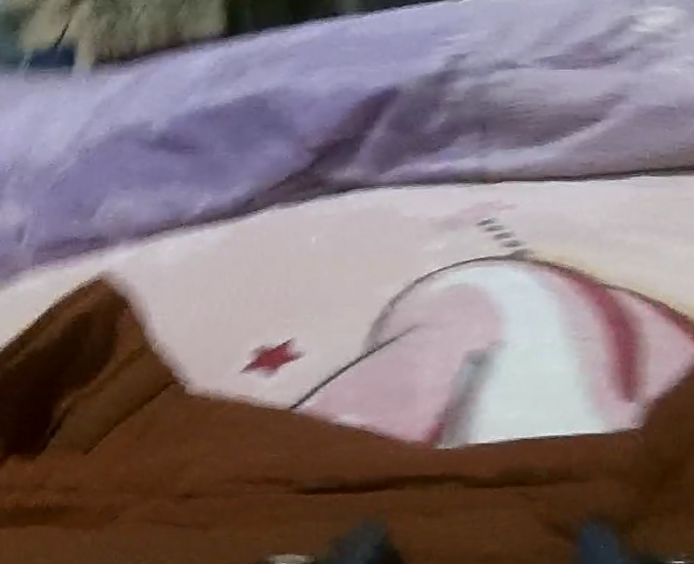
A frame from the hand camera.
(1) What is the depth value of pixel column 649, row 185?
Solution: 37.2cm
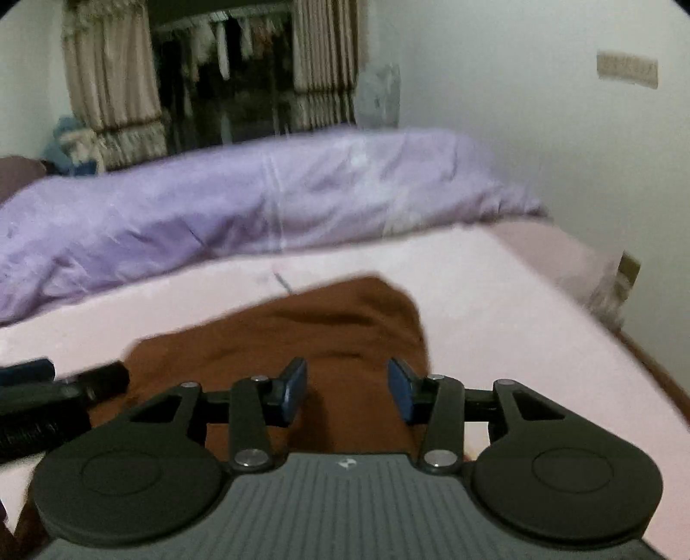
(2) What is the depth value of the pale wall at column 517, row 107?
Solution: 102.7cm
